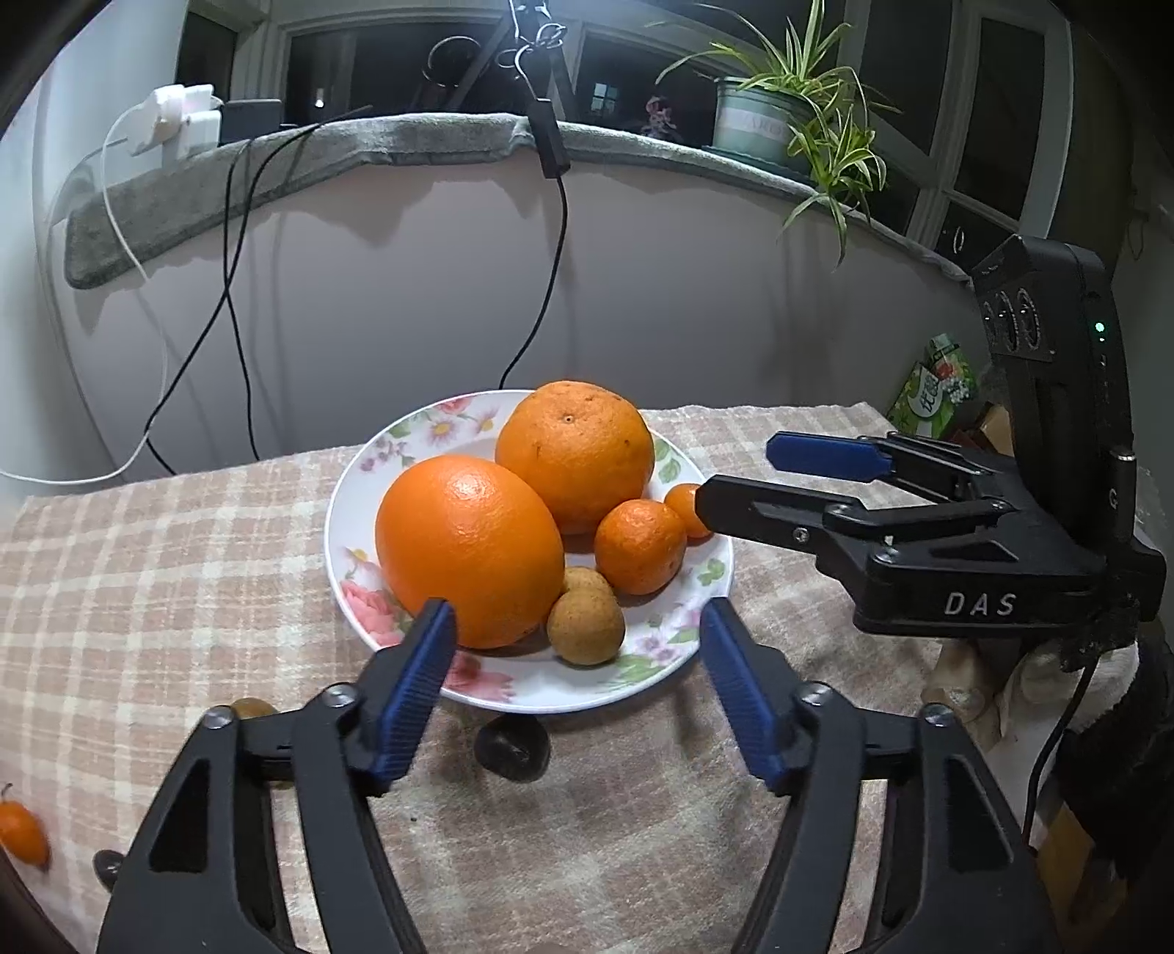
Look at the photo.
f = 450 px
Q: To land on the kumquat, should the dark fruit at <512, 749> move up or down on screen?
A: up
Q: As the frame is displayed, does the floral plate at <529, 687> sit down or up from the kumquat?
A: down
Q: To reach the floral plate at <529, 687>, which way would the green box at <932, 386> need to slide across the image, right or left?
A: left
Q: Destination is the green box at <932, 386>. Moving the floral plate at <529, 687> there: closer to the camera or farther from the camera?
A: farther
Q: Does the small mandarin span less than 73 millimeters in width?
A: Yes.
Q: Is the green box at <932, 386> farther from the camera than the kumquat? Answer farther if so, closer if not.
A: farther
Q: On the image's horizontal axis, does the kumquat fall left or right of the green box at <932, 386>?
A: left
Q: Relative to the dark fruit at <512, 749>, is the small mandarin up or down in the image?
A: up
